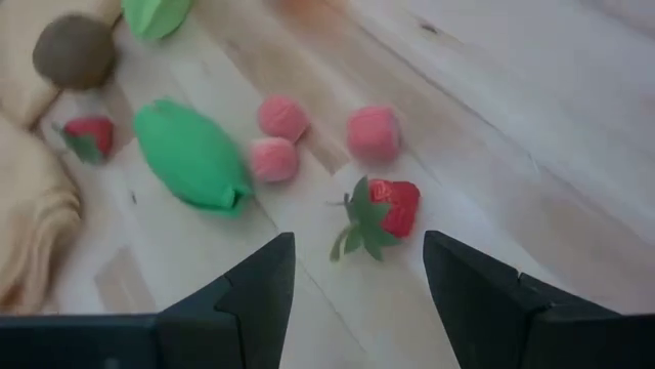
Alignment to the green vegetable near (189, 154), two components please: lateral and vertical. I need it in centimetres. Roughly is fine. Digits only. Count right and up as positive.
=> -9, 1
Check whether the toy strawberry near (384, 209) sits less than 7 centimeters away from the jaw tips. (yes/no)
=> yes
Along the approach direction, how far must the gripper still advance to reach the green vegetable near (189, 154)? I need it in centimetres. Roughly is fine. Digits only.
=> 8
